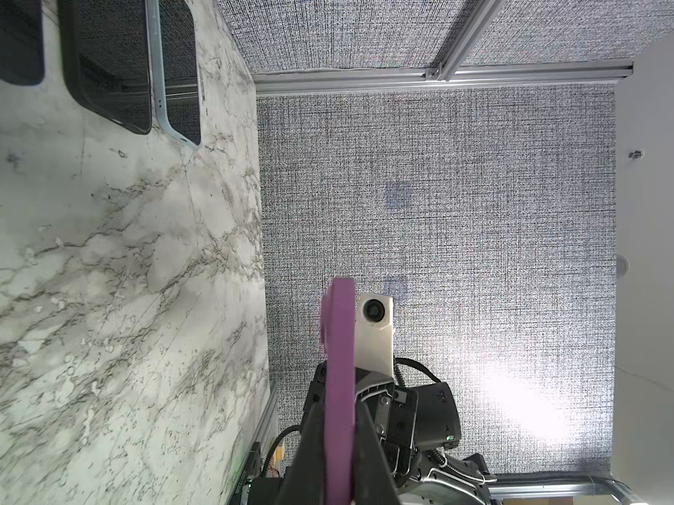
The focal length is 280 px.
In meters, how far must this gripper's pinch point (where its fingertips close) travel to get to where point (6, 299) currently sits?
0.179

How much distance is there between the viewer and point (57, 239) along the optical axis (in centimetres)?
17.2

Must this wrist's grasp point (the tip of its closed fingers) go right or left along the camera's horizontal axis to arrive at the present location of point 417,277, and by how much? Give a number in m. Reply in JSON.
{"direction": "right", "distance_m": 0.217}

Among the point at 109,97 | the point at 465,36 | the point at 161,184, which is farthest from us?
the point at 465,36

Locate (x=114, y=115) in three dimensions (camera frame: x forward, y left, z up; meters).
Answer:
(0.214, 0.169, 0.097)

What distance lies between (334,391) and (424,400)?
282mm

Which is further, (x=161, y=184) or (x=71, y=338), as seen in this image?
(x=161, y=184)

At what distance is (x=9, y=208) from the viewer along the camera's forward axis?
0.147 metres

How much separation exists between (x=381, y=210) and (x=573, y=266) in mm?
533

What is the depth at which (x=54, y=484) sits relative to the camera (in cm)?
16.1

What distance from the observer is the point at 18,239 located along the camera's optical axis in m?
0.150

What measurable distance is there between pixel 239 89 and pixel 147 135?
1.114 ft

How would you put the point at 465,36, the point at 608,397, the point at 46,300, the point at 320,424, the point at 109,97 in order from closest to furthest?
the point at 320,424
the point at 46,300
the point at 109,97
the point at 465,36
the point at 608,397

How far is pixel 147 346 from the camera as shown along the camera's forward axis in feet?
0.816

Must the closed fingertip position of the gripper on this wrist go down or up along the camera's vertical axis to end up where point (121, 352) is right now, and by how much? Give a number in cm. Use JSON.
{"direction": "down", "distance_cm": 2.1}

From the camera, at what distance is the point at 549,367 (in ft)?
2.541

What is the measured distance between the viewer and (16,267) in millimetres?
148

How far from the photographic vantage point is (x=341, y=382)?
0.245ft

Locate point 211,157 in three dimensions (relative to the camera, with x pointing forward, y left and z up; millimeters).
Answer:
(403, 179, 127)

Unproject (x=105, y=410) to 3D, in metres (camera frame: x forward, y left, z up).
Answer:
(0.200, 0.169, -0.108)

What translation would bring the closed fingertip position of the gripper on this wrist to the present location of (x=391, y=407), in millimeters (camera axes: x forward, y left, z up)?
(166, -52, -81)

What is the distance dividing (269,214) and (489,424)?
80.3cm

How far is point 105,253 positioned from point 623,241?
1.065 metres

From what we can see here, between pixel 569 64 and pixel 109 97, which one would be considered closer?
pixel 109 97

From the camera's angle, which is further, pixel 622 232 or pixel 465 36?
pixel 622 232

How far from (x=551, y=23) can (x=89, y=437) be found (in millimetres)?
895

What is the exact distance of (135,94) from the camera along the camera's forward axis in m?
0.233
